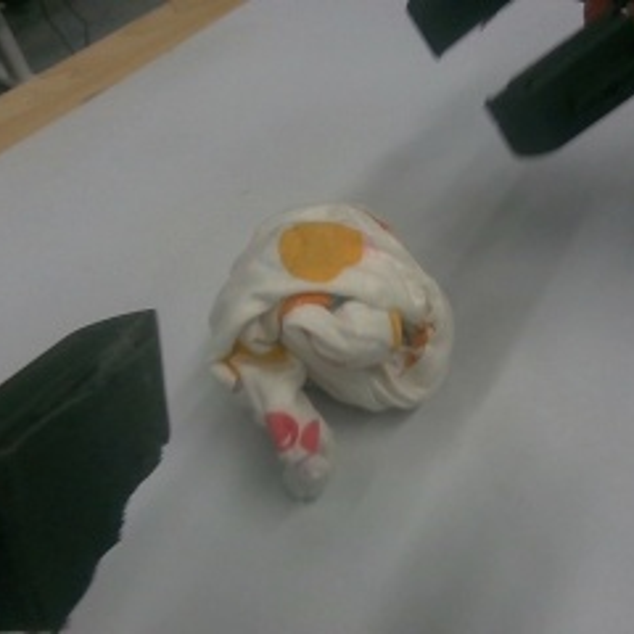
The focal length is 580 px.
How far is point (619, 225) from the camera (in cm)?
27.9
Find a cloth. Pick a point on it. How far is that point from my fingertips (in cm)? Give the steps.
Where the fingertips would meet: pixel (426, 355), depth ≈ 11.4 cm
Cloth: pixel (334, 310), depth ≈ 17.3 cm
Forward = object depth - fingertip depth = 17.3 - 11.4 = 5.9 cm
Right of the fingertips ≈ -2.3 cm
Down from the fingertips ≈ -1.0 cm
Distance = √(forward² + right² + down²) = √(5.9² + (-2.3)² + (-1.0)²) = 6.4 cm
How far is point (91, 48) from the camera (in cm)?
45.3
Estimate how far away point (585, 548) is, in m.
0.184
